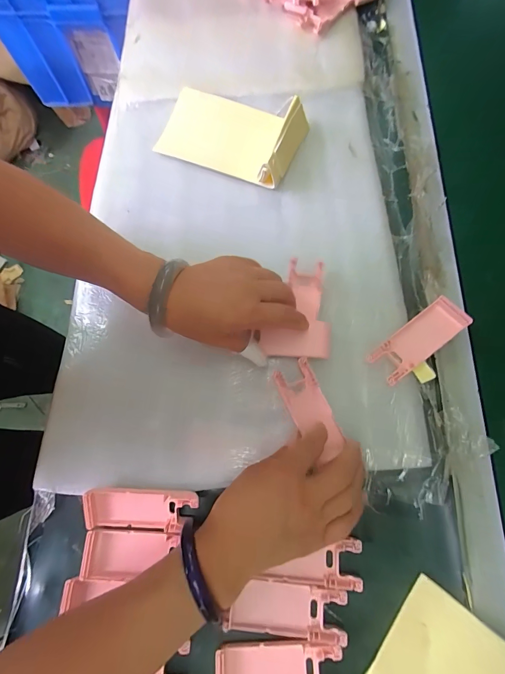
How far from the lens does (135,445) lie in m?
0.327

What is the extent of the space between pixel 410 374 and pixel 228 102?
42.3cm

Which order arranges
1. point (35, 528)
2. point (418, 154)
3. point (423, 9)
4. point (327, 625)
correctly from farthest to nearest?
point (423, 9), point (418, 154), point (35, 528), point (327, 625)

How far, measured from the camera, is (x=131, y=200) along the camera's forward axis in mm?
400

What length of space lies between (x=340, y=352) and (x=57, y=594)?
1.158 feet

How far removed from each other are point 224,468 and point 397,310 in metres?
0.244

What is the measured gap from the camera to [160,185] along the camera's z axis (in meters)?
0.406

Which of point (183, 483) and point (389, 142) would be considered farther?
point (389, 142)

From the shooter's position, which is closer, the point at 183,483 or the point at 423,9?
the point at 183,483

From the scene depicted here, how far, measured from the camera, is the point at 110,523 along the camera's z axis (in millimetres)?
302

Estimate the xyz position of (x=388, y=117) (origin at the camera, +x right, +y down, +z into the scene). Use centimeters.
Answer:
(18.6, -30.0, 43.1)

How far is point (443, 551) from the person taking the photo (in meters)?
0.283

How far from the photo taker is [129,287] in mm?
274

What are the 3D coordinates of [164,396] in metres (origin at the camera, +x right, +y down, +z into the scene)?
(-0.098, 0.066, 0.351)

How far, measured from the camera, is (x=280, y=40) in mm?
472

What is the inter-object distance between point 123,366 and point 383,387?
0.283 metres

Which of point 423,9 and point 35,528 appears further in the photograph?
point 423,9

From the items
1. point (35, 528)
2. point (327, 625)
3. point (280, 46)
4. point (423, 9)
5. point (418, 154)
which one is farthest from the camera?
point (423, 9)

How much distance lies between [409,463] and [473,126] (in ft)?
3.599

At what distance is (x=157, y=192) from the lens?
0.402 metres

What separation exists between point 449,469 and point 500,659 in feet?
0.475

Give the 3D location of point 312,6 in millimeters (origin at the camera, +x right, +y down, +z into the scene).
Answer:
(88, -482, 461)

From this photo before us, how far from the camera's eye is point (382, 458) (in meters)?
0.309
